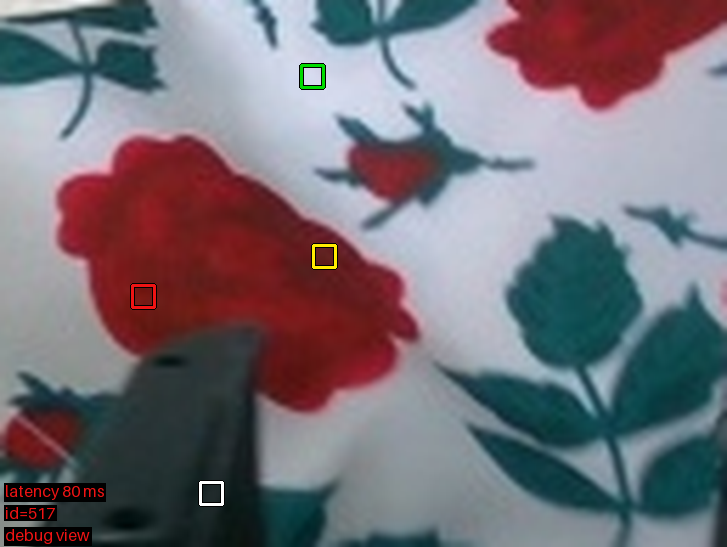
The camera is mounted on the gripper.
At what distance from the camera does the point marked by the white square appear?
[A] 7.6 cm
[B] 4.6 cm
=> A
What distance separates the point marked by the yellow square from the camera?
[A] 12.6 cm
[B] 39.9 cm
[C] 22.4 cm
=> A
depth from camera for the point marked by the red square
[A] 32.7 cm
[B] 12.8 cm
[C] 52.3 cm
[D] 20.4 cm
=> B
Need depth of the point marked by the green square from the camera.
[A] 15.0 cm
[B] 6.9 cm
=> A
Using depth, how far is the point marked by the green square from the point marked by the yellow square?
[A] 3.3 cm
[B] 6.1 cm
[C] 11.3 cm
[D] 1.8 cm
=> A
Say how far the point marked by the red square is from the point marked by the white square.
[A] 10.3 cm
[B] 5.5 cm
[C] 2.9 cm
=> B
